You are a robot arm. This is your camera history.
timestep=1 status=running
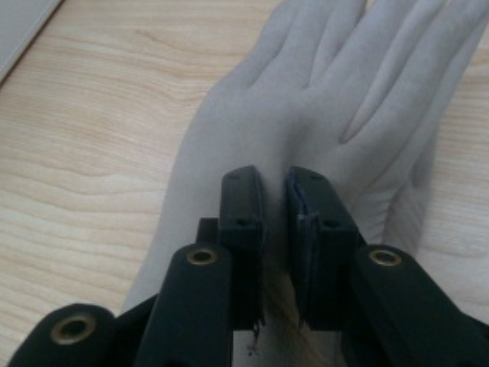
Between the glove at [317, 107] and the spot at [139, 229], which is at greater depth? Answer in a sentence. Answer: From the camera's viewpoint, the farther of the glove at [317, 107] and the spot at [139, 229] is the spot at [139, 229].
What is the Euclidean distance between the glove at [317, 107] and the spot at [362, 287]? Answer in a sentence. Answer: The distance separating the glove at [317, 107] and the spot at [362, 287] is roughly 6.2 cm.
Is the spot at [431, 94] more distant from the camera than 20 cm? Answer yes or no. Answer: no
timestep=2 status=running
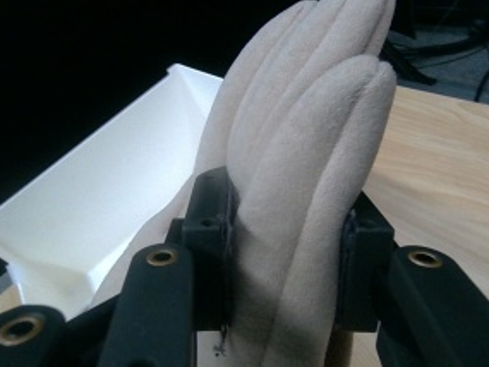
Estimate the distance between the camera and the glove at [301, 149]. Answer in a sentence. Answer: Along the camera's viewing axis, the glove at [301, 149] is 7.8 cm out.
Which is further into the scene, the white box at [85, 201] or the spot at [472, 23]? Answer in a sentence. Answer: Checking the white box at [85, 201] against the spot at [472, 23], the farther from the camera turns out to be the spot at [472, 23].
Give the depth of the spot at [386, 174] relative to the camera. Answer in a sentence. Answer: Along the camera's viewing axis, the spot at [386, 174] is 39.7 cm out.
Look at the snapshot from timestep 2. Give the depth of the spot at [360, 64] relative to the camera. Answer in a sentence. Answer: The depth of the spot at [360, 64] is 7.8 cm.
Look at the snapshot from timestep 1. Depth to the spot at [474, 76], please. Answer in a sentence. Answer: The camera's distance to the spot at [474, 76] comes out to 16.5 cm.
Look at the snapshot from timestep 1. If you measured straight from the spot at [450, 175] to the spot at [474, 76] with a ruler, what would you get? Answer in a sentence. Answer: The 3D distance between the spot at [450, 175] and the spot at [474, 76] comes to 5.2 cm.
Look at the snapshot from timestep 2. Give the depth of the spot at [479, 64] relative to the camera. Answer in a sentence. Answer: The depth at the spot at [479, 64] is 137.6 cm.
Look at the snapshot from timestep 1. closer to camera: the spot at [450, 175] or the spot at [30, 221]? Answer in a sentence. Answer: In the depth comparison of the spot at [450, 175] and the spot at [30, 221], the closer one is the spot at [450, 175].
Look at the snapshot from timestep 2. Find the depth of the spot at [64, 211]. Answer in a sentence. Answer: The spot at [64, 211] lies at roughly 41.5 cm from the camera.
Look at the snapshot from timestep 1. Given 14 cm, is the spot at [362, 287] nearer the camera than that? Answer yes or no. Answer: yes
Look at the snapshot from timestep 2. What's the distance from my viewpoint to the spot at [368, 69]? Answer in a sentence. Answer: The spot at [368, 69] is at a depth of 7.7 cm.
